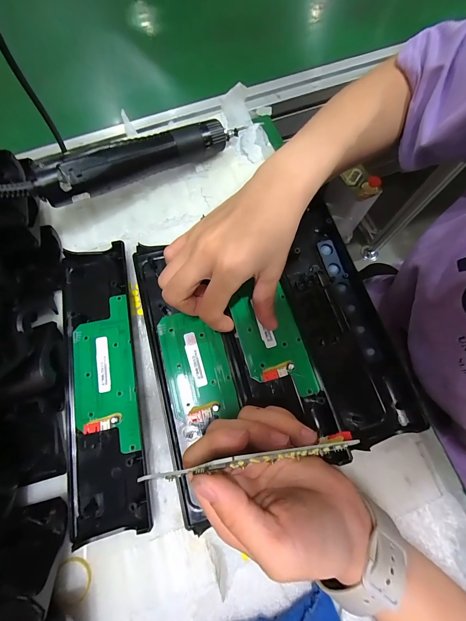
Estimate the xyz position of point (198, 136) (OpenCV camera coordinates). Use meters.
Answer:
(-0.037, -0.188, 0.289)

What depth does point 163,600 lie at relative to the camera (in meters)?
0.201

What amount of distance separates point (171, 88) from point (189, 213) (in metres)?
1.385

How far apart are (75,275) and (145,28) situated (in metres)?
1.203

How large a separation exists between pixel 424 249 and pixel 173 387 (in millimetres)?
264

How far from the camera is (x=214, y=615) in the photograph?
19.5 centimetres

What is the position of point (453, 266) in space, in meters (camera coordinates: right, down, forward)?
(0.175, -0.035, 0.213)

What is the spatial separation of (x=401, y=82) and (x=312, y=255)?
0.571ft

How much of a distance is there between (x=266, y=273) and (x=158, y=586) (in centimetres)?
25.4

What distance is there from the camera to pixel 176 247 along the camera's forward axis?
0.227m

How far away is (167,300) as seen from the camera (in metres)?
0.211

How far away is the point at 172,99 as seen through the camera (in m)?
1.328

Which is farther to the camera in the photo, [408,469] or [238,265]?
[408,469]

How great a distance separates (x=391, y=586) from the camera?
0.147 meters

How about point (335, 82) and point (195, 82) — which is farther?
point (195, 82)

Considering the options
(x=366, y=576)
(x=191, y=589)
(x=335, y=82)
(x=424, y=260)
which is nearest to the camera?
(x=366, y=576)

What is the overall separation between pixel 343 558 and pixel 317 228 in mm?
266

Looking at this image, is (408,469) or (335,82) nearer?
(408,469)

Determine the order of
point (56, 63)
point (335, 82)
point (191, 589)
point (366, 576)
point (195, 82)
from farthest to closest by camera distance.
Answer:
point (195, 82)
point (56, 63)
point (335, 82)
point (191, 589)
point (366, 576)

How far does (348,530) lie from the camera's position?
15.1 centimetres

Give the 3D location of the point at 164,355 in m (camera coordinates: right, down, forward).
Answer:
(-0.063, 0.042, 0.246)

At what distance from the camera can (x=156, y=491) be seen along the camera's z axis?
22.2 centimetres

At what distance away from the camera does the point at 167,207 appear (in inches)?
11.74
